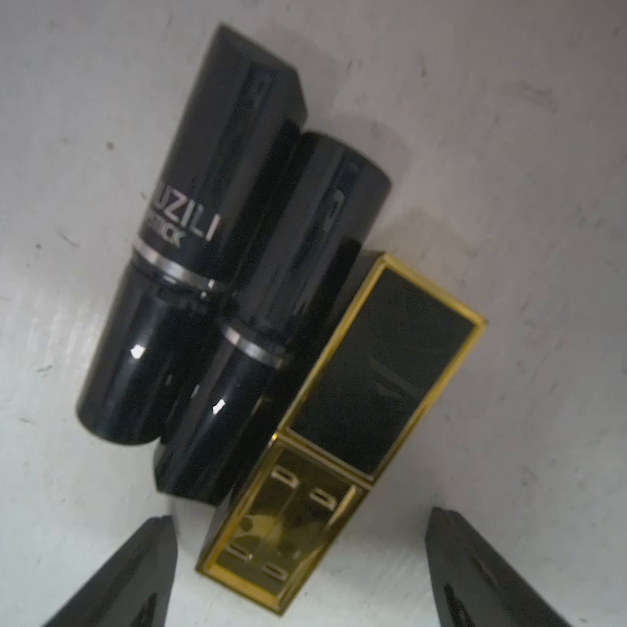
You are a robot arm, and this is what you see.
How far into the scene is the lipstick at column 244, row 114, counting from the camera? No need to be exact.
It's roughly 6 centimeters from the lens.

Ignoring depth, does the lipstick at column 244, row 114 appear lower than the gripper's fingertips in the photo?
No.

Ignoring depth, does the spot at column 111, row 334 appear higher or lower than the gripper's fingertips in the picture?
In the picture, the spot at column 111, row 334 appears higher than the gripper's fingertips.

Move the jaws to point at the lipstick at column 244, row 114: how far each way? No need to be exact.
Needs 1 centimeter to the left and 9 centimeters up to point at the lipstick at column 244, row 114.

